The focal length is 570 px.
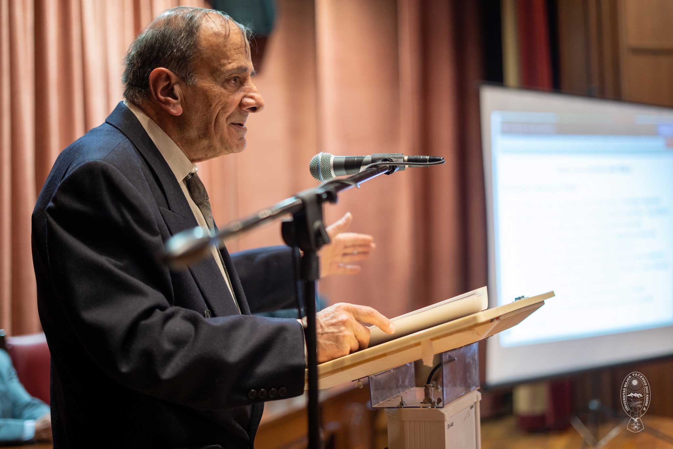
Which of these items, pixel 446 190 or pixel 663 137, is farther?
pixel 446 190

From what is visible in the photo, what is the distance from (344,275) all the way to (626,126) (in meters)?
1.73

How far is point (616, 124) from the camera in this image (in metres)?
2.84

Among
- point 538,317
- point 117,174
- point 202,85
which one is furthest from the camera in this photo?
point 538,317

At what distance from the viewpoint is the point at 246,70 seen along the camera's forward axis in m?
1.42

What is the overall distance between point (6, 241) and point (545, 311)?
2466mm

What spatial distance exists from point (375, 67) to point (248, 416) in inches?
107

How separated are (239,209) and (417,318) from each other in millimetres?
2493

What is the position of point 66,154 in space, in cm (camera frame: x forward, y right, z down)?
(116, -55, -14)

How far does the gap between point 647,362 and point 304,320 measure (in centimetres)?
229

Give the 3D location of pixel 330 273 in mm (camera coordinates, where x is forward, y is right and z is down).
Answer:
(1782, -18, 154)

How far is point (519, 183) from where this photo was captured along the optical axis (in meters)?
2.67

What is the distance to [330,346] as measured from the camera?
3.60ft

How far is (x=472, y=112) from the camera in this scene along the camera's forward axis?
3660 millimetres

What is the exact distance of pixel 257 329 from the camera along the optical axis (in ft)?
3.51

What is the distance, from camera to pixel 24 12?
2.54 m

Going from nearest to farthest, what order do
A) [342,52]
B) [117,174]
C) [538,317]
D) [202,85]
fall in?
1. [117,174]
2. [202,85]
3. [538,317]
4. [342,52]

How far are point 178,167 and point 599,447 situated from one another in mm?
2316

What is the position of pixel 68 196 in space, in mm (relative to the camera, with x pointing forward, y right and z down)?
(1032, -487, -50)

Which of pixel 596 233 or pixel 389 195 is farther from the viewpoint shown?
pixel 389 195

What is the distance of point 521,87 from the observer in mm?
2732

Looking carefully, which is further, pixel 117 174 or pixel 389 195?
pixel 389 195

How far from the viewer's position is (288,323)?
43.5 inches
